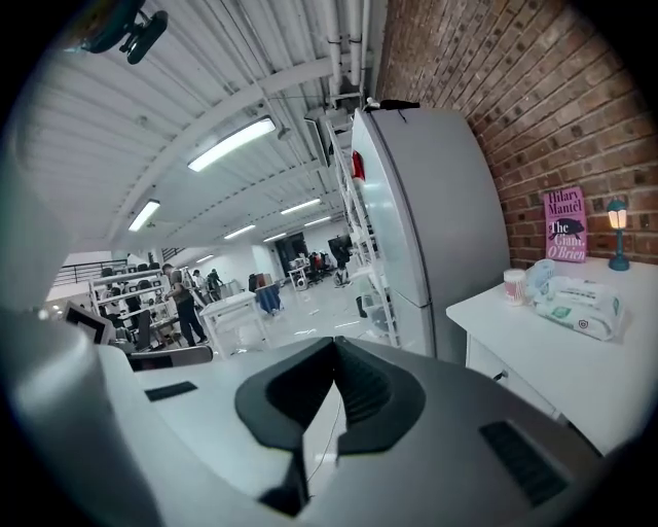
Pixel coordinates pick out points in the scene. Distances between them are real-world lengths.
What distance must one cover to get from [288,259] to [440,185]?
12.277 ft

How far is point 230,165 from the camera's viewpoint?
202.8 cm

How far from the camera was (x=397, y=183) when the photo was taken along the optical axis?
1.640ft

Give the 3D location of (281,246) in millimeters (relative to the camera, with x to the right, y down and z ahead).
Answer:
(-1324, -383, 3869)

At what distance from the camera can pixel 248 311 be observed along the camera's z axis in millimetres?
1579

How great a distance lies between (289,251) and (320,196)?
161.3 centimetres

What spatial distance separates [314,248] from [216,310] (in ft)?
9.62

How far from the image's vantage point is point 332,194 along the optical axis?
3.76 meters

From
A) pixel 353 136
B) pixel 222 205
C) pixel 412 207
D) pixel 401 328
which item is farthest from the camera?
pixel 222 205

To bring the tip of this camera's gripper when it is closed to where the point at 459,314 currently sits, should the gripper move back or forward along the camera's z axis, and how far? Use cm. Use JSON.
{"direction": "forward", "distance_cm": 20.7}

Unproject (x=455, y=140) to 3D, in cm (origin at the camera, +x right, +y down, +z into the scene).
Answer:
(53.0, -52.0, 45.9)

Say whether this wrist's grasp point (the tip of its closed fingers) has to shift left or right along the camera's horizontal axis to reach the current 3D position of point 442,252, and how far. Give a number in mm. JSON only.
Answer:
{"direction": "right", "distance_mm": 413}

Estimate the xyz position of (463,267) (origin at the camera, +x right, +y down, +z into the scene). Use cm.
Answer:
(50.8, 2.2, 50.1)

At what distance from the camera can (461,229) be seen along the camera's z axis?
1.612 feet

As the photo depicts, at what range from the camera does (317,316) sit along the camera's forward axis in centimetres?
253.1

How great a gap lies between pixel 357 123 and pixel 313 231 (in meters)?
3.50

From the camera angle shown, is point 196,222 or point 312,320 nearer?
point 312,320

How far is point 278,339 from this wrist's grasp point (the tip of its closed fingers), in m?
2.39

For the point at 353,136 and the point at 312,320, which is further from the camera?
the point at 312,320

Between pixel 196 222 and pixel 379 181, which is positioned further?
pixel 196 222

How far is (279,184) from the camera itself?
2.94m

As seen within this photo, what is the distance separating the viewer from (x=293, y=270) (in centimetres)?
379.8

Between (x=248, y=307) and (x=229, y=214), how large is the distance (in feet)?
9.03

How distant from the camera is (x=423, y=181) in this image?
49.0 centimetres

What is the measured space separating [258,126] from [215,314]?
1.97m

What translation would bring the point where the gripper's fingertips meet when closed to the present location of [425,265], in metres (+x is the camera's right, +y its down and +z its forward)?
(0.343, -0.040, 0.410)

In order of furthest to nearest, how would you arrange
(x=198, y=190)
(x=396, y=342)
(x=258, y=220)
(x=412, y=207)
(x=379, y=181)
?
(x=258, y=220) > (x=198, y=190) > (x=396, y=342) > (x=379, y=181) > (x=412, y=207)
